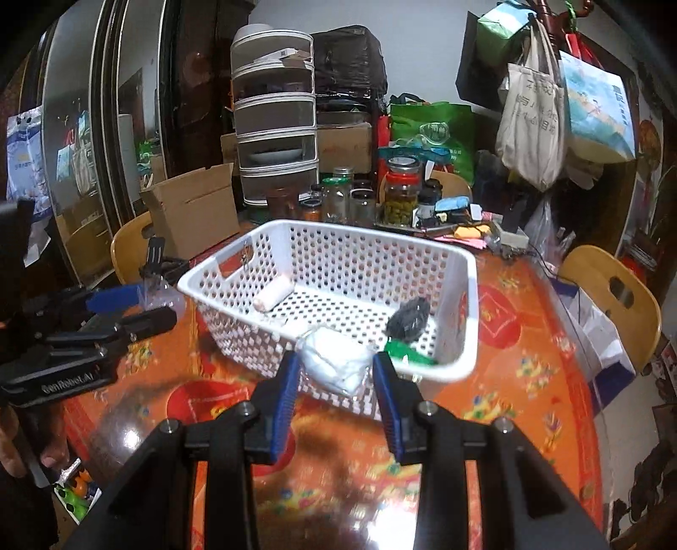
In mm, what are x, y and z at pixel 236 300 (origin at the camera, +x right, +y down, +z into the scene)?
(-140, 14, 352)

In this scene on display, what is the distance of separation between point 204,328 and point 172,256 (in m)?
0.281

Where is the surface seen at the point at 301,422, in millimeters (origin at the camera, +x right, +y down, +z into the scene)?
(-36, 143, 255)

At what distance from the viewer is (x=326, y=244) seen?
384 millimetres

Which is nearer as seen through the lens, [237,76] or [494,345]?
[494,345]

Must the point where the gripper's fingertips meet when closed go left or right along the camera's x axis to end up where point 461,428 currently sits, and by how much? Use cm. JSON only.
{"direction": "right", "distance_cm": 3.9}

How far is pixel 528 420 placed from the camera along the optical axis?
219 millimetres

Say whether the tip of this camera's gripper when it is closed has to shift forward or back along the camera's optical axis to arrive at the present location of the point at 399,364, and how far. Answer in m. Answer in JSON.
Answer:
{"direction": "forward", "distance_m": 0.036}

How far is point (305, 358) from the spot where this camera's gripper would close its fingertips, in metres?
0.021

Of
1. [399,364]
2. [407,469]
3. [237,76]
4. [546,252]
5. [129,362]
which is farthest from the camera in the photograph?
[546,252]

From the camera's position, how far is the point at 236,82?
51.3 centimetres

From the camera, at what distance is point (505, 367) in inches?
11.45

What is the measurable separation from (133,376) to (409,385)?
1.288 ft

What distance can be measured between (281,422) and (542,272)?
67.5 centimetres

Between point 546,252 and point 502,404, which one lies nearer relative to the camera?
point 502,404

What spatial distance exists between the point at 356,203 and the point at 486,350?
431 mm

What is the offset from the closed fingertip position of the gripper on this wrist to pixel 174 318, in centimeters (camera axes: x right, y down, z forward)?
(-11.3, -1.7, 2.6)

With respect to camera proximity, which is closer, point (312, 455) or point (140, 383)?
point (312, 455)

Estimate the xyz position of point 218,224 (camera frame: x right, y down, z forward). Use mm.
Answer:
(-301, -169, 608)

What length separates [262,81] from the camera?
531mm

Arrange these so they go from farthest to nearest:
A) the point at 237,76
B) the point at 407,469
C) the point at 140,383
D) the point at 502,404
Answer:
1. the point at 237,76
2. the point at 140,383
3. the point at 502,404
4. the point at 407,469

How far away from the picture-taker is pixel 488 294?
42.6 centimetres

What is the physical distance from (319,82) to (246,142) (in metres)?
0.573

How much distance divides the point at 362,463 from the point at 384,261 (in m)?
0.259

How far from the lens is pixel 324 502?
7.11 inches

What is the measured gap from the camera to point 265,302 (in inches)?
15.05

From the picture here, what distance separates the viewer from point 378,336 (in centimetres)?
34.1
